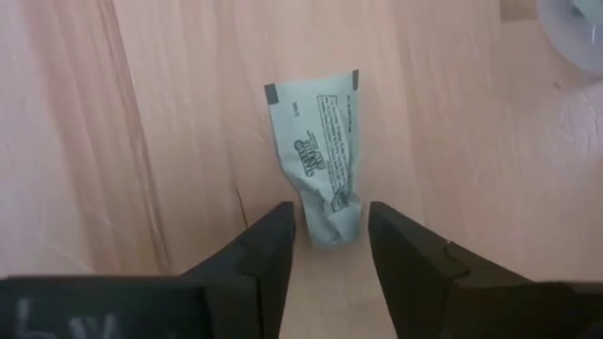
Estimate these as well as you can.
Prompt: Work out how far left or right the light green Stevia packet at [313, 104] is from the claw. In cm, please.
Response: Left: 0.6 cm

Prompt: How far does the arm still need to advance before the fingertips are even with the light green Stevia packet at [313, 104]? In cm, please.
Response: ~0.8 cm

Prompt: Find the gripper-frame vertical offset from the pointing axis to the light green Stevia packet at [313, 104]. In cm, please.
Response: Up: 4.0 cm

